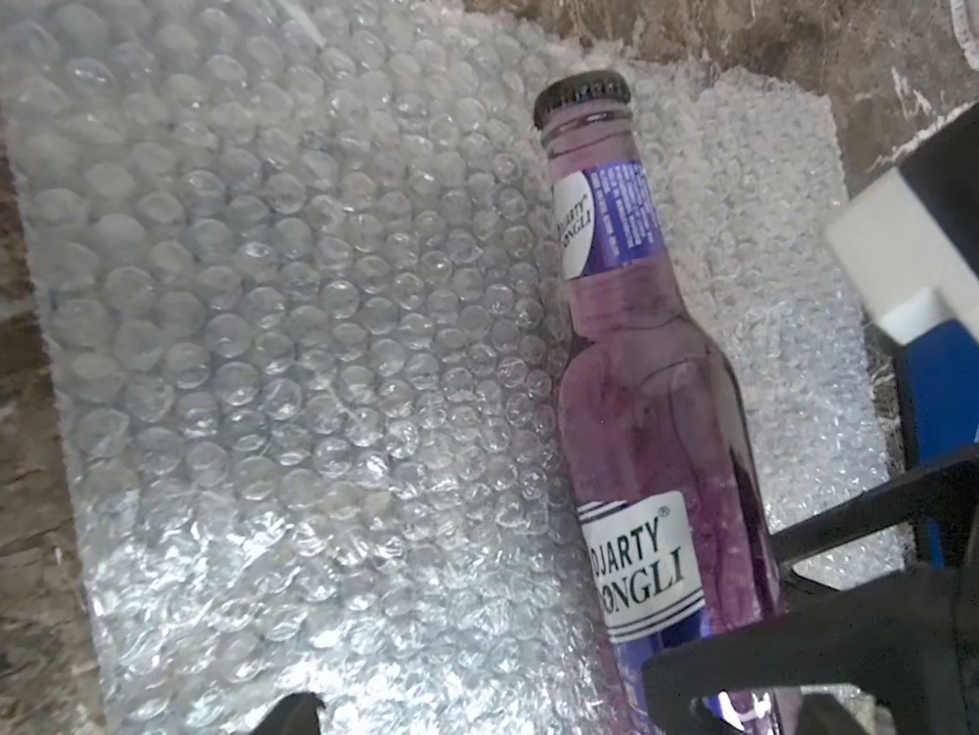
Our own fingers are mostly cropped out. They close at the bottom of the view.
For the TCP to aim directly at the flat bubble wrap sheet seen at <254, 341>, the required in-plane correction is 7.2 centimetres left and 2.0 centimetres up.
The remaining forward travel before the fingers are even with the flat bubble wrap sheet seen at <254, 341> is 8.0 centimetres.
